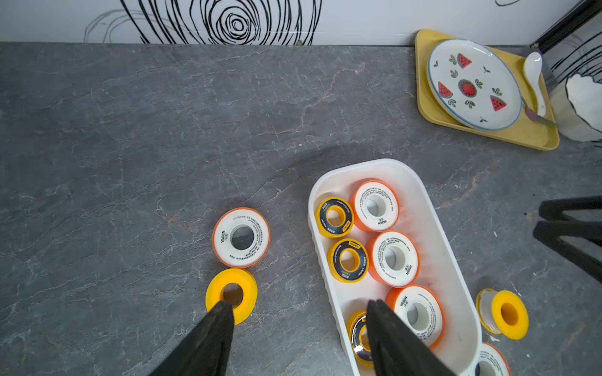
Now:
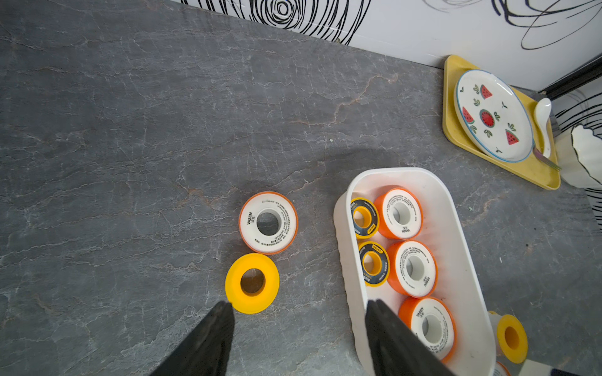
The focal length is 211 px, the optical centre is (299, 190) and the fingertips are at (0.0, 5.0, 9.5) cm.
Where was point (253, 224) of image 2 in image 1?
[227, 242]
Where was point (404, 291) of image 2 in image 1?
[385, 283]
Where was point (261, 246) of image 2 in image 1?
[236, 261]
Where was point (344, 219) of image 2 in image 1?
[311, 223]
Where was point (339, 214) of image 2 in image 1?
[308, 218]
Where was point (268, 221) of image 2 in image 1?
[244, 235]
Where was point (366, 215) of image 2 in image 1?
[340, 213]
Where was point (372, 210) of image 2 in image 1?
[346, 207]
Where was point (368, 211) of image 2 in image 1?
[342, 209]
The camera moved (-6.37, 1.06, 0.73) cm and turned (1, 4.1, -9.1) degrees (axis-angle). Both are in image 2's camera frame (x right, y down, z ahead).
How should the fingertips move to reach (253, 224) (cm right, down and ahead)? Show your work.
In image 1: (227, 242)
Lens distortion: small
With the camera's turn undone = (227, 242) rotated by (-1, -4.1, 9.1) degrees = (201, 234)
Disparity in x = 201 - 253 = -52 px
Pixels from centre = 201 - 299 = -98 px
Depth = (focal length · move right - pixels from centre · move ahead) / disparity = (211 · (-6.37) - (-98) · 0.73) / (-52) = (-1344.07 - (-71.54)) / (-52) = -1272.53 / (-52) = 24.5 cm
Right of the camera = (x - centre x) · depth / focal length = (253 - 299) · 24.5 / 211 = -5.3 cm
Down from the camera = (y - centre y) · depth / focal length = (224 - 190) · 24.5 / 211 = 3.9 cm
Offset = (right, down, depth) - fingertips = (-5.3, 3.9, 24.5) - (0.0, 5.0, 9.5) = (-5.3, -1.1, 15.0) cm
Would closing now pinch that exact spot? no
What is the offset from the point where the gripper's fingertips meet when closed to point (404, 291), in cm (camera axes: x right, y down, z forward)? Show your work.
In image 1: (385, 283)
Lens distortion: small
With the camera's turn undone = (385, 283) rotated by (-1, -4.1, 9.1) degrees = (353, 296)
Disparity in x = 353 - 404 = -51 px
Pixels from centre = 353 - 299 = 54 px
Depth = (focal length · move right - pixels from centre · move ahead) / disparity = (211 · (-6.37) - 54 · 0.73) / (-51) = (-1344.07 - 39.42) / (-51) = -1383.49 / (-51) = 27.1 cm
Right of the camera ≈ 13.6 cm
Down from the camera ≈ 12.2 cm
Offset = (right, down, depth) - fingertips = (13.6, 12.2, 27.1) - (0.0, 5.0, 9.5) = (13.6, 7.2, 17.6) cm
Would closing now pinch that exact spot? no
